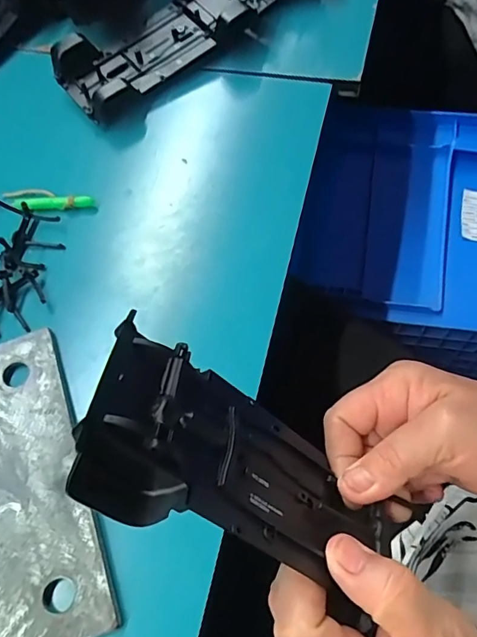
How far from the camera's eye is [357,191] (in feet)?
1.968

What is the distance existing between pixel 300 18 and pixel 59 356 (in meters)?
0.383

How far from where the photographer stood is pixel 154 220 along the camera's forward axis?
38.1 cm

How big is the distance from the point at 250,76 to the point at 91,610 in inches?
16.98

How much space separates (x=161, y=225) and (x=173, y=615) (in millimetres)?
269

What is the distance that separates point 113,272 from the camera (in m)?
0.358

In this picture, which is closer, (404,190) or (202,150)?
(202,150)

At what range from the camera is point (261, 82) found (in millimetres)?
444

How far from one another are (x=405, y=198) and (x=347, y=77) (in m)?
0.211

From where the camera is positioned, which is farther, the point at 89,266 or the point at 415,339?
the point at 415,339

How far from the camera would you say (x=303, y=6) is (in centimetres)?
47.7

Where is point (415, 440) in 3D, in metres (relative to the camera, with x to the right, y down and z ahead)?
(0.084, 0.058, 0.219)

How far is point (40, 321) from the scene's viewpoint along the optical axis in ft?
1.133

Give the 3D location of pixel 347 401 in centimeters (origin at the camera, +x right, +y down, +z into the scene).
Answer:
(5.9, 4.5, 25.2)

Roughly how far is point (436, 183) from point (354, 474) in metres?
0.479

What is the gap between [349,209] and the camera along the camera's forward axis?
1.930 ft

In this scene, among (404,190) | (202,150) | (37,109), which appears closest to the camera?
(202,150)

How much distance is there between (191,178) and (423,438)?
0.897 ft

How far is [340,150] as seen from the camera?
605 mm

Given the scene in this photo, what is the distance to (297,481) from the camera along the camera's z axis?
21.6 centimetres

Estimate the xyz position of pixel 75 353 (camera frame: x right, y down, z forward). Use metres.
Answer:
(-0.112, 0.025, 0.330)

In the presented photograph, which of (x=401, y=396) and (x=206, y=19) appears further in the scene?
(x=206, y=19)

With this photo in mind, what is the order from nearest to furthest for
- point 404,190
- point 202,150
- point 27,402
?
point 27,402, point 202,150, point 404,190
